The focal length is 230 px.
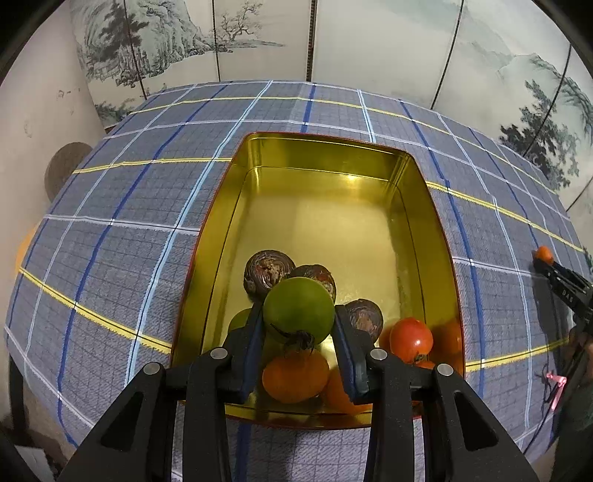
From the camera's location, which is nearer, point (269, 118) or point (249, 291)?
point (249, 291)

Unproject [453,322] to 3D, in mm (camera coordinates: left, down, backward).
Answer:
(-106, 49, -123)

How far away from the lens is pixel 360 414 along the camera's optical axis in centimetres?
11.5

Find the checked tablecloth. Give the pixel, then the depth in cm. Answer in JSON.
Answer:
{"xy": [122, 237], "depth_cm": 19.4}

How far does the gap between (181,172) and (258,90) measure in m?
0.292

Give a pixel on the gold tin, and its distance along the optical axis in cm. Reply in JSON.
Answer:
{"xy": [426, 230], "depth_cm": 17.7}

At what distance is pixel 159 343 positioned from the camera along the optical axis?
0.480 ft

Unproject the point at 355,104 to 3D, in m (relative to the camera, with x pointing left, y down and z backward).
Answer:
(-0.116, -0.290, -0.372)

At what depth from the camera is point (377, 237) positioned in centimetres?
20.5

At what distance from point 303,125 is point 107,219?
0.305m

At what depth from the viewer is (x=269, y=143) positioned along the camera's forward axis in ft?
0.705

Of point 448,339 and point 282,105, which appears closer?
point 448,339

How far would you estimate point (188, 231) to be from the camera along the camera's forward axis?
0.659 ft

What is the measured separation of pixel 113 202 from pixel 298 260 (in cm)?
25.2

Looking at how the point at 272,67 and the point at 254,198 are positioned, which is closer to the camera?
the point at 254,198

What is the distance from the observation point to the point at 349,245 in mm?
199

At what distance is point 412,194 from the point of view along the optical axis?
0.667 feet

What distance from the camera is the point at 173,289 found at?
0.171 metres

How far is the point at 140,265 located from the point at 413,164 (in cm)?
28.7
